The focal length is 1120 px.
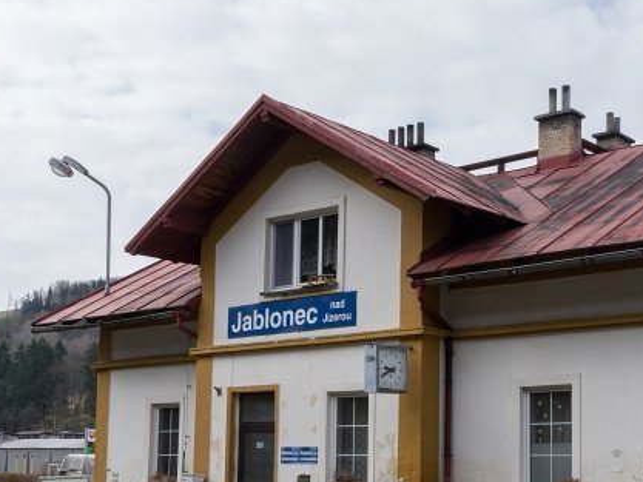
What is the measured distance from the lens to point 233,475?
1739cm

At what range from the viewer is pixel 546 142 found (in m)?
19.9

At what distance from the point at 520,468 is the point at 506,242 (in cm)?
305

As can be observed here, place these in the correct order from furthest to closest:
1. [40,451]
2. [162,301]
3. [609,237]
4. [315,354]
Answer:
[40,451]
[162,301]
[315,354]
[609,237]

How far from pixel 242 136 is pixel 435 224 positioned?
3.39 metres

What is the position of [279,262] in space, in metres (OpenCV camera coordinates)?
(-0.62, 0.34, 17.54)

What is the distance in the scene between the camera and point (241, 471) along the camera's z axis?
686 inches

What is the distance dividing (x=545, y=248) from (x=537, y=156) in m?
6.43

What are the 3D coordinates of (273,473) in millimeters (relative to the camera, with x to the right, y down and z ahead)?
(-723, 3508, 16910)

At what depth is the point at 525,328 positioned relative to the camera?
14.6 m

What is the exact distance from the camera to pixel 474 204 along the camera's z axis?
15.4m

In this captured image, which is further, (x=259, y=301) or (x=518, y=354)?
(x=259, y=301)

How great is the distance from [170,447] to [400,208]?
6575 mm

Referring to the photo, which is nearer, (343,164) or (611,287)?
(611,287)

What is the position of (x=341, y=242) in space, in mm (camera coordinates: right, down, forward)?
(302, 26, 16506)

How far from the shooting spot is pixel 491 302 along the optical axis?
49.8 ft

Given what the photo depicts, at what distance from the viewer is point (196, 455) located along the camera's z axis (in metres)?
17.9

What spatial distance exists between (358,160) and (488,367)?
11.1 feet

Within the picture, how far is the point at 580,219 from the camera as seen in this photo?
14.9 meters

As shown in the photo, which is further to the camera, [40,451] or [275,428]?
[40,451]

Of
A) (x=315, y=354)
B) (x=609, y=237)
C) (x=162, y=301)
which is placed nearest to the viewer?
(x=609, y=237)

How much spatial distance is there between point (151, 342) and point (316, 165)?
5.06m

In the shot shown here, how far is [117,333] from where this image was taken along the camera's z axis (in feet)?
68.3
